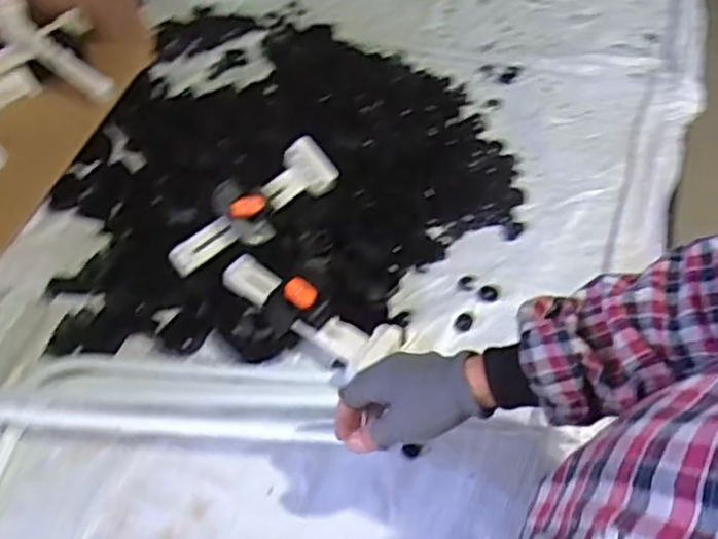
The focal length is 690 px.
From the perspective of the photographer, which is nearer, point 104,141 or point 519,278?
point 519,278

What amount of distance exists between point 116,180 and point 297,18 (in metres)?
0.396

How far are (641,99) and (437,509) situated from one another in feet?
1.994

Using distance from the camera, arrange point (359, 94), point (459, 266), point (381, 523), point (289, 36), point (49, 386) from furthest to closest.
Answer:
point (289, 36) → point (359, 94) → point (459, 266) → point (49, 386) → point (381, 523)

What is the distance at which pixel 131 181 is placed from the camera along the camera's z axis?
2.943ft

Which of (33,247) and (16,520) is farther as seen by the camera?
(33,247)

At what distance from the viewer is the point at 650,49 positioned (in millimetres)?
985

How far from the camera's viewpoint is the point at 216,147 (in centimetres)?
87.5

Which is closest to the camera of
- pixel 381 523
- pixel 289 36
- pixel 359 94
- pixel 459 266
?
pixel 381 523

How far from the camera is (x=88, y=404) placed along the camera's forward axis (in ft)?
2.225

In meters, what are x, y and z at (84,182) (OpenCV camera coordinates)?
(-0.352, -0.112, 0.889)

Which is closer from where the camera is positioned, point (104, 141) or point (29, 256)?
point (29, 256)

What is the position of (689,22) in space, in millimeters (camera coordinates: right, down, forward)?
(464, -347, 971)

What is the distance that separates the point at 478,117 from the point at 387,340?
1.283ft

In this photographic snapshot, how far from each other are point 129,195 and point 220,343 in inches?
10.80

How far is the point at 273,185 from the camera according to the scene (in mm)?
786

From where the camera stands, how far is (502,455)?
637 millimetres

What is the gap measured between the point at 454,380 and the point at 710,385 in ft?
0.856

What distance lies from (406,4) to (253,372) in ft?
2.238

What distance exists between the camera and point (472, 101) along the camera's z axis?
94.1 cm

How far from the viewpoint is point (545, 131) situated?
0.893 meters

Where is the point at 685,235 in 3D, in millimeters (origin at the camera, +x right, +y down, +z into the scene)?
(1053, -111, 2230)

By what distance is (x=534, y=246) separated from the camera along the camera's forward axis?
0.792 m
